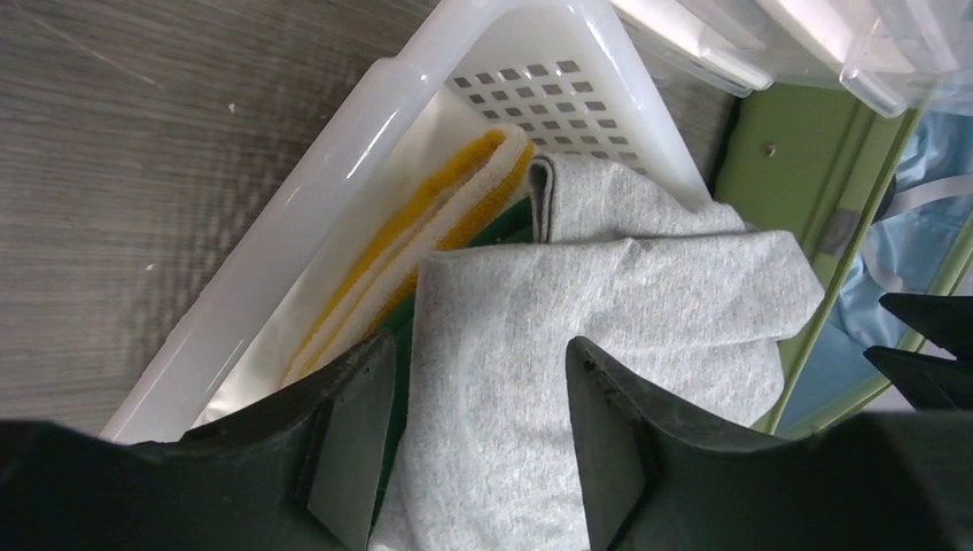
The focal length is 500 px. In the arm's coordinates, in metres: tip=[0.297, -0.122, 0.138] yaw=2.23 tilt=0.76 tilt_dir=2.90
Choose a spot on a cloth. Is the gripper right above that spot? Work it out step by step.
Cloth: pixel (460, 198)
Spot straight below the gripper: (456, 322)
Error right in the picture ≈ 0.031 m
Error up in the picture ≈ 0.027 m
Picture right, in the arm's axes = (cos(yaw), sin(yaw)) = (cos(2.23), sin(2.23)) = (-0.612, 0.790)
Picture up, in the arm's axes = (-sin(yaw), cos(yaw)) = (-0.790, -0.612)
Move = error right · picture right + error up · picture up = 0.031 · (-0.612, 0.790) + 0.027 · (-0.790, -0.612) = (-0.040, 0.008) m
New position = tip + move = (0.297, -0.122) + (-0.040, 0.008) = (0.257, -0.114) m
Length of the move = √((-0.040)² + 0.008²) = 0.041 m
Lined up (within 0.02 m)? 0.041 ≥ 0.02, so no
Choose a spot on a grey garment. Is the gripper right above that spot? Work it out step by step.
Grey garment: pixel (687, 299)
Spot straight below the gripper: (456, 322)
Error right in the picture ≈ 0.099 m
Error up in the picture ≈ -0.012 m (as if seen from straight overhead; perspective puts the point's pixel above the landing spot)
Picture right, in the arm's axes = (cos(yaw), sin(yaw)) = (cos(2.23), sin(2.23)) = (-0.612, 0.790)
Picture up, in the arm's axes = (-sin(yaw), cos(yaw)) = (-0.790, -0.612)
Move = error right · picture right + error up · picture up = 0.099 · (-0.612, 0.790) + (-0.012) · (-0.790, -0.612) = (-0.051, 0.086) m
New position = tip + move = (0.297, -0.122) + (-0.051, 0.086) = (0.246, -0.036) m
Length of the move = √((-0.051)² + 0.086²) = 0.100 m
Lined up (within 0.02 m)? 0.100 ≥ 0.02, so no
